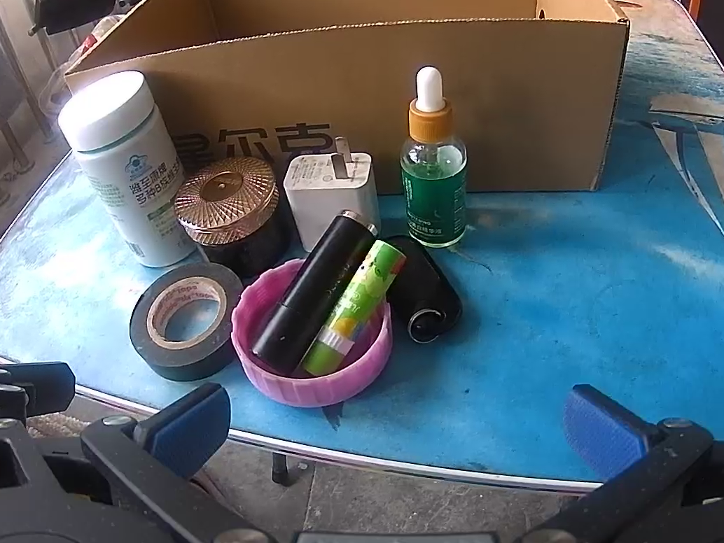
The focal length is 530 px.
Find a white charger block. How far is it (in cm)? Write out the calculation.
Location: (319, 194)
Edge pixels: (290, 207), (374, 183)
Span in pixels = sqrt((374 - 290)**2 + (207 - 183)**2) = 87 px
True span ~ 4.5 cm
Distance = focal length * true span / span in pixels = 530 * 4.5 / 87 = 27.4 cm
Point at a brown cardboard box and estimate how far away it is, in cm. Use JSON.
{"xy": [288, 45], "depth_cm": 23.6}
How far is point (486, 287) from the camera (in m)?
0.264
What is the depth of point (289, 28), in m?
0.435
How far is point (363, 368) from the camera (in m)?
0.217
